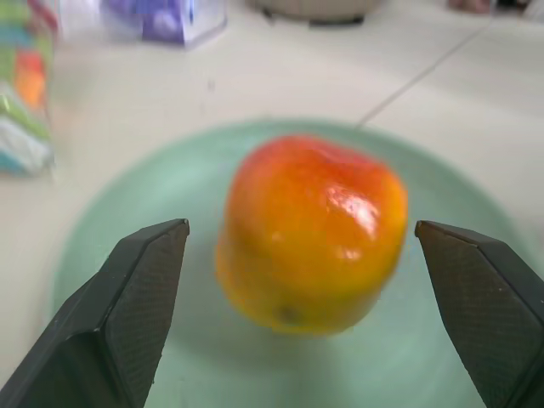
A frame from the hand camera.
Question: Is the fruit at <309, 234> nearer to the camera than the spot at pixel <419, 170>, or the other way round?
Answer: The fruit at <309, 234>, I think.

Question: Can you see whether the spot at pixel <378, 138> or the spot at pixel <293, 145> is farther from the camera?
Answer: The spot at pixel <378, 138> sits farther back.

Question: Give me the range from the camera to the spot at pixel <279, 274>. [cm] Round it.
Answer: Looks like 9 cm.

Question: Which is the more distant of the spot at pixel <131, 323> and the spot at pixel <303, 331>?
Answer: That's the spot at pixel <303, 331>.

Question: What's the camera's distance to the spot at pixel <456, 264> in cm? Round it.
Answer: 8 cm.

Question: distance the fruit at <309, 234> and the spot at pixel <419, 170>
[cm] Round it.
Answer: It comes to 12 cm.

